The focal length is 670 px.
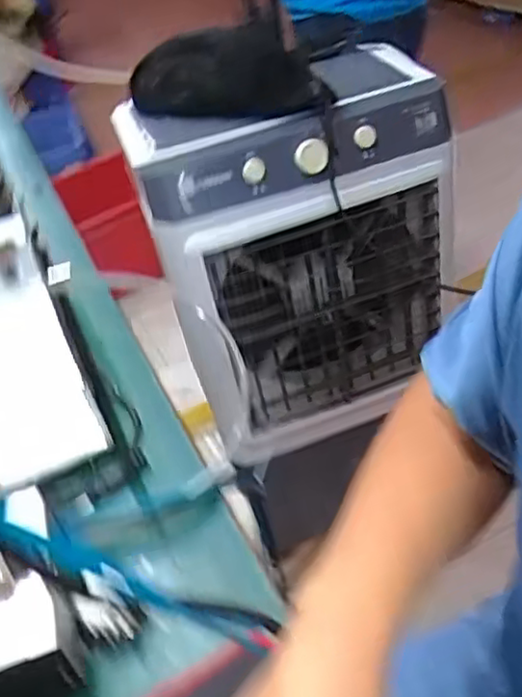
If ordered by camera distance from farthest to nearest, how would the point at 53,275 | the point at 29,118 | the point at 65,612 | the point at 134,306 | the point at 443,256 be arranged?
the point at 29,118 > the point at 134,306 > the point at 443,256 > the point at 53,275 > the point at 65,612

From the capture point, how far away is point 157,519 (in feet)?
1.884

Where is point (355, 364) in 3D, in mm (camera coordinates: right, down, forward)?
(152, 26, 1070)

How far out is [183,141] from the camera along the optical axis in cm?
83.1

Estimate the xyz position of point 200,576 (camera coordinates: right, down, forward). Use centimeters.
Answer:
(-4.8, 18.2, 55.1)

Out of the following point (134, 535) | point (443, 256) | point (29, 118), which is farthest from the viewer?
point (29, 118)

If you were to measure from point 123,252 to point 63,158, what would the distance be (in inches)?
16.40

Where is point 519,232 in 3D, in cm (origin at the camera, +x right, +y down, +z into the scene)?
(13.5, -6.0, 34.3)

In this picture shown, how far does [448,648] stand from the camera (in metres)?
0.558

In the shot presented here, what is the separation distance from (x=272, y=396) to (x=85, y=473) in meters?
0.474

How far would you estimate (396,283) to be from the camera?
0.969m

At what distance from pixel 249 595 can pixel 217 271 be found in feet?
1.502

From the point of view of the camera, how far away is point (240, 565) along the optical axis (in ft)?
1.825

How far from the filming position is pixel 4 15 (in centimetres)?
229.2

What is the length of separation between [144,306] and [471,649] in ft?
4.623

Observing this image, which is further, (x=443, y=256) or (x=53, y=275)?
(x=443, y=256)

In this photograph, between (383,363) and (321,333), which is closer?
(321,333)

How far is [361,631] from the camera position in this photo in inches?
14.84

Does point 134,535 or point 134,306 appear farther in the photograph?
point 134,306

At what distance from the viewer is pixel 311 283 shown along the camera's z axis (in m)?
0.929

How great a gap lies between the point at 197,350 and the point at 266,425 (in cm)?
17.0

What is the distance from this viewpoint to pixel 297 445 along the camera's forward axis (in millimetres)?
1077

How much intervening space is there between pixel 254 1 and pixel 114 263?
912 millimetres
